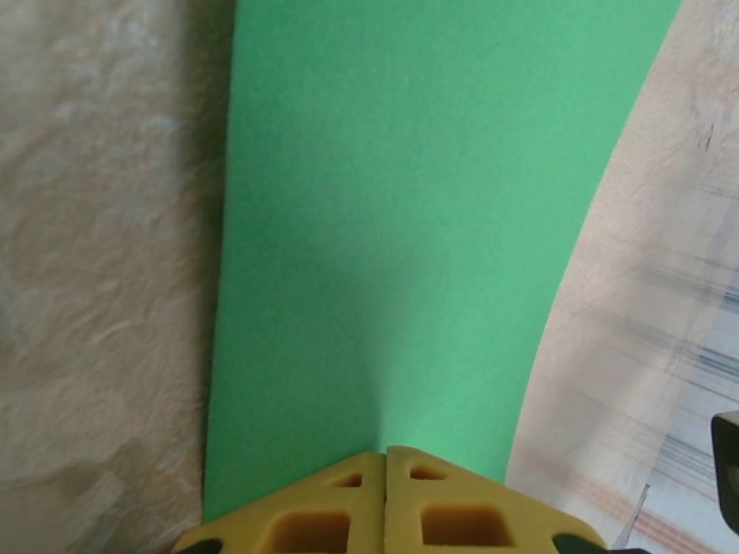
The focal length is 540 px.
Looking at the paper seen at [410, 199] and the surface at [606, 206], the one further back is the surface at [606, 206].
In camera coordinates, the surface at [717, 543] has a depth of 60.4 cm.
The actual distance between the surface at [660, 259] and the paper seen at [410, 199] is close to 18.9 cm.
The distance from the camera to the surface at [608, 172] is 13.7 cm.
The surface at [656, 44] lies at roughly 12.9 cm from the camera.
